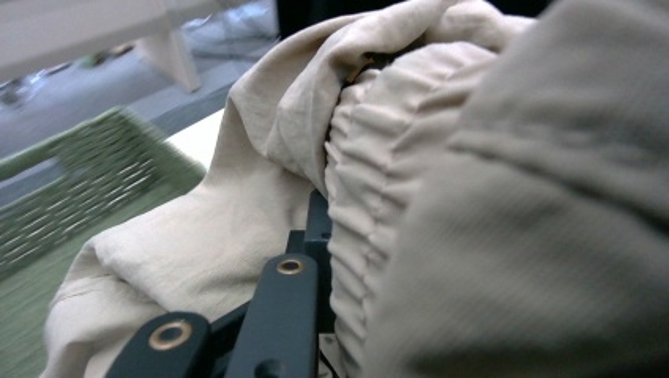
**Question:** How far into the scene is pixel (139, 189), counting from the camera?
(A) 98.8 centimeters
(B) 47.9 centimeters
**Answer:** (B) 47.9 centimeters

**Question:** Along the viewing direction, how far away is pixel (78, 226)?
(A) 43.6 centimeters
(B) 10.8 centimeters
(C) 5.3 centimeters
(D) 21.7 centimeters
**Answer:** (A) 43.6 centimeters

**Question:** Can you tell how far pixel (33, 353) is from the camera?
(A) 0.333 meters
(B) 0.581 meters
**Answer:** (A) 0.333 meters

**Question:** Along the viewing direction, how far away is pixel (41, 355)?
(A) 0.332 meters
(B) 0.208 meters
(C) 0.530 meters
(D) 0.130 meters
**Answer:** (A) 0.332 meters

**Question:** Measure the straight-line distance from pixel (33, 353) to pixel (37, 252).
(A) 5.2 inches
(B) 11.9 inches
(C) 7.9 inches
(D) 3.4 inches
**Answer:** (A) 5.2 inches

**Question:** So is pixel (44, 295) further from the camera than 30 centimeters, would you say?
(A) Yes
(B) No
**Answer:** (A) Yes

